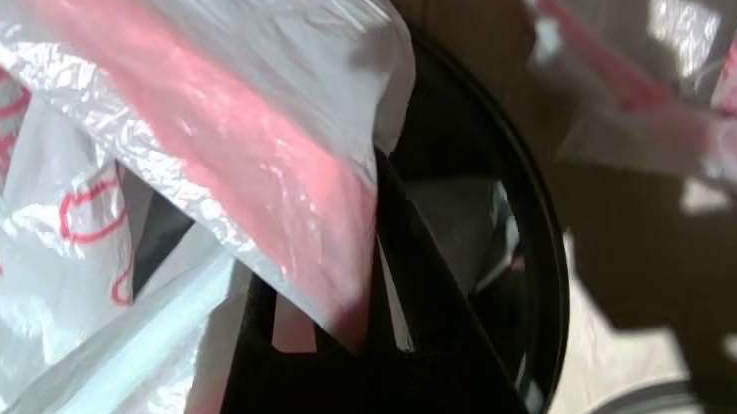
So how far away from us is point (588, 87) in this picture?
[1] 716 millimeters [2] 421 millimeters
2
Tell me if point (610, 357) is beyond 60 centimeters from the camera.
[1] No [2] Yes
1
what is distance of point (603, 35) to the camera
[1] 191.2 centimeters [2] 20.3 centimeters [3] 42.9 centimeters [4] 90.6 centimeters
3
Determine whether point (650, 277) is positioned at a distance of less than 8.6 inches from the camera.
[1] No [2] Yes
1
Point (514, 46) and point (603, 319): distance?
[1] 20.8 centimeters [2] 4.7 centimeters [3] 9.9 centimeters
1
